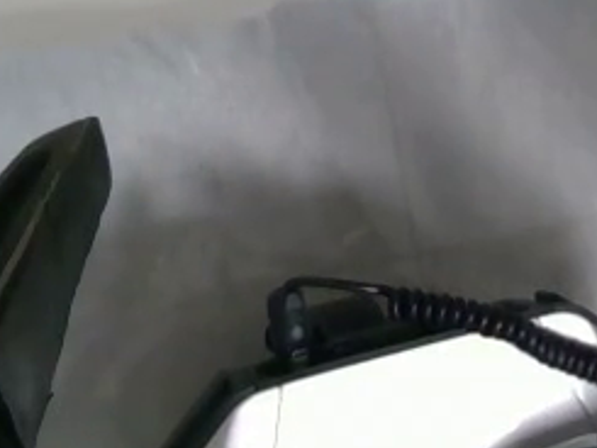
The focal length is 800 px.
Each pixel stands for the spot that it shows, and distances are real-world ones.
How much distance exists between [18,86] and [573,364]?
485 mm

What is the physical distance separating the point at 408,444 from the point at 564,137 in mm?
408

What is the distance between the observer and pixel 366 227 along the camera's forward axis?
2.446ft

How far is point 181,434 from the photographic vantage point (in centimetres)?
49.1

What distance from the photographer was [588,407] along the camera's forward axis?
522 mm

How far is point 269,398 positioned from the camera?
0.475 m

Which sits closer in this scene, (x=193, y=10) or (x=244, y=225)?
(x=193, y=10)

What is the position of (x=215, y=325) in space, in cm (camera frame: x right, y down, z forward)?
(-7.1, 8.9, 72.4)

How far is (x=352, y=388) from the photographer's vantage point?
0.487m

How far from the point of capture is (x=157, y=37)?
0.693 meters

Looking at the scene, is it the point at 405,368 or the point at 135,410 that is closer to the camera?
the point at 405,368

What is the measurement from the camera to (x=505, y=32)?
757mm

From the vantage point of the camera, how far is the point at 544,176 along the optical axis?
77.9cm

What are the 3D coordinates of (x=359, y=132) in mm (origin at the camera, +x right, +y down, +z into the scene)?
(58, -85, 735)

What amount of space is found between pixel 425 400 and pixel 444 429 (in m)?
0.025

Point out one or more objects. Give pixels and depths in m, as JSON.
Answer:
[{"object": "grey floor", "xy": [427, 101], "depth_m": 0.746}]

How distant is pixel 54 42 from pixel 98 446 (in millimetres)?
354
